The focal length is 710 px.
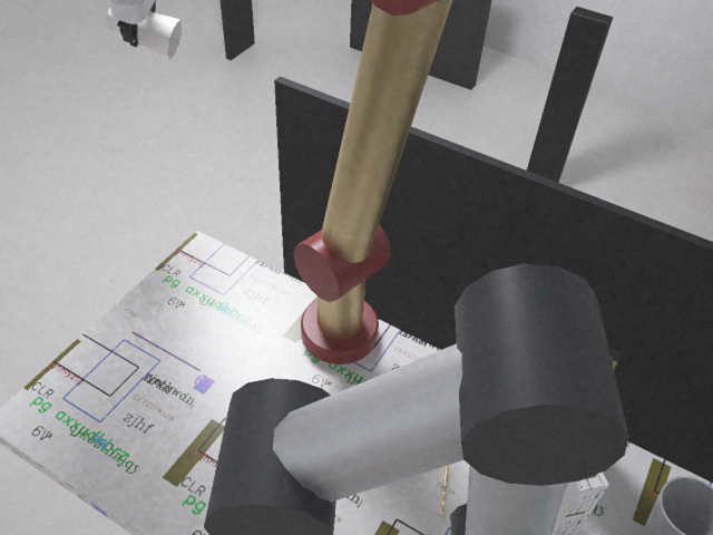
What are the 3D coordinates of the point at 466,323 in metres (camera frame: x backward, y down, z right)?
(-0.504, 0.040, 0.078)

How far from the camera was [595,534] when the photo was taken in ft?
3.189

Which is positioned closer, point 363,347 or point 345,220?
point 345,220

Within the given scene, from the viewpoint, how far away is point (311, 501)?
0.558 metres

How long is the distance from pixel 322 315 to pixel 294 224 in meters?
0.585

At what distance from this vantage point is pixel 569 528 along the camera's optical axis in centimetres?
95.4

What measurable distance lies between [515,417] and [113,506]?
0.763 metres

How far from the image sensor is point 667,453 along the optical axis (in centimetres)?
151.6

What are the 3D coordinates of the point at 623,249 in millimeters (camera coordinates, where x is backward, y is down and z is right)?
(-1242, -32, 469)

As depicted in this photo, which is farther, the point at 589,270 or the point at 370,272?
the point at 589,270

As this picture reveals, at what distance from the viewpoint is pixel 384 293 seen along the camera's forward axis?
1.685 m

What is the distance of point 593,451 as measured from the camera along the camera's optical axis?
460mm

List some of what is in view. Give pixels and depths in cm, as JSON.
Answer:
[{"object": "cup", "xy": [154, 33], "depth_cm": 116.0}]

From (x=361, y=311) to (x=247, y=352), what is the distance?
0.683ft

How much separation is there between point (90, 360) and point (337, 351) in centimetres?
40.9

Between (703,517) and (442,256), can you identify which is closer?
(703,517)

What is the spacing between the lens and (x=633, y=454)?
109.4cm

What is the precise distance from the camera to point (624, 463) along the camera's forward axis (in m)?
1.083
